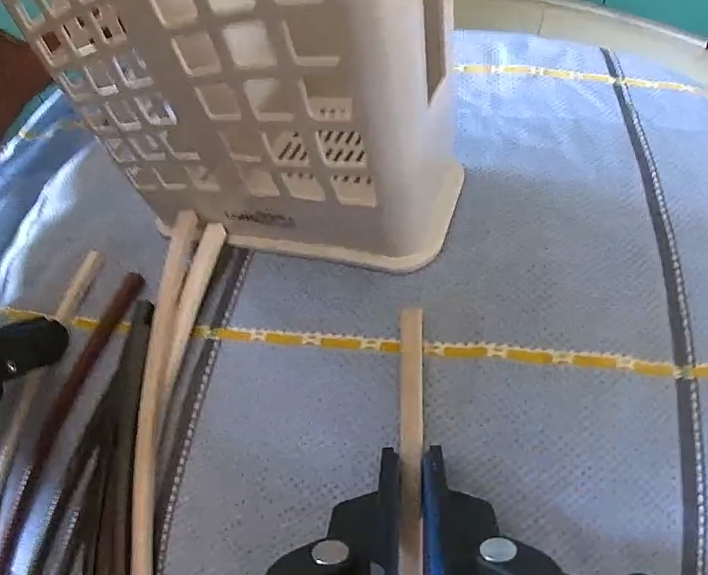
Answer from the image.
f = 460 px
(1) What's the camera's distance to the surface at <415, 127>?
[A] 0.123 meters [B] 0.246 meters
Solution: [A]
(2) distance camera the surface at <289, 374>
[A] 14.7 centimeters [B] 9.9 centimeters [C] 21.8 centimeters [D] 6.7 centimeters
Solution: [A]
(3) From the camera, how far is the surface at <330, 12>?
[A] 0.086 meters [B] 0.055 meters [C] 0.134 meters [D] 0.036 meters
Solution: [A]
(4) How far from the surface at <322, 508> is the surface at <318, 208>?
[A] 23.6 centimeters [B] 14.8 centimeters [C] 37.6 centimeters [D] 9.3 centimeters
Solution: [D]
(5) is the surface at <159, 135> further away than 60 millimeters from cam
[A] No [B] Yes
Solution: [B]
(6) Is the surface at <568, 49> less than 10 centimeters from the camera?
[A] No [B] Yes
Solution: [A]
